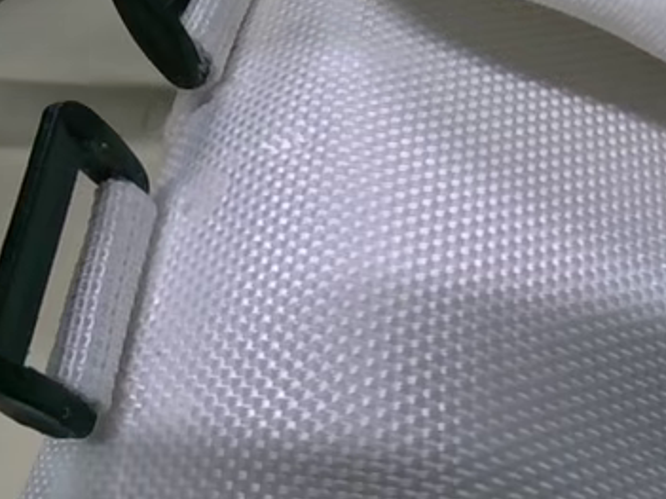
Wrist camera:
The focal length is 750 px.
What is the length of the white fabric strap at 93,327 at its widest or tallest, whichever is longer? 2.2cm
